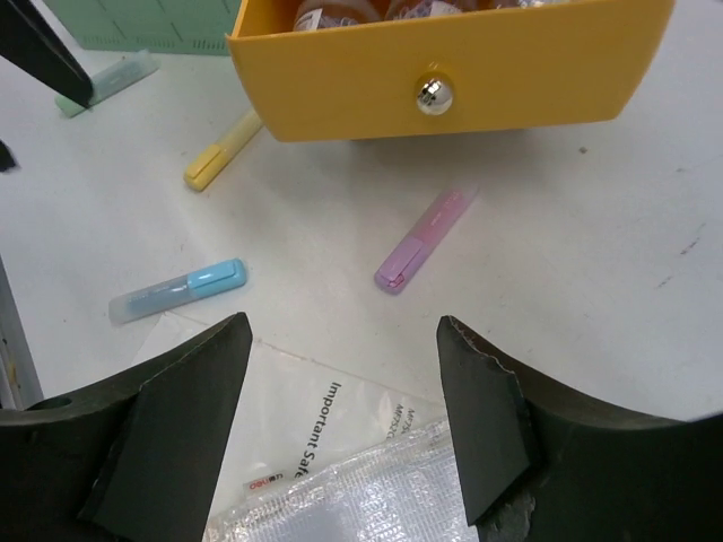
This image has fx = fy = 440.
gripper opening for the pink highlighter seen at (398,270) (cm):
2.3
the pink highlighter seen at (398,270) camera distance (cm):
33.2
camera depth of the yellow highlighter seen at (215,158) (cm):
41.7
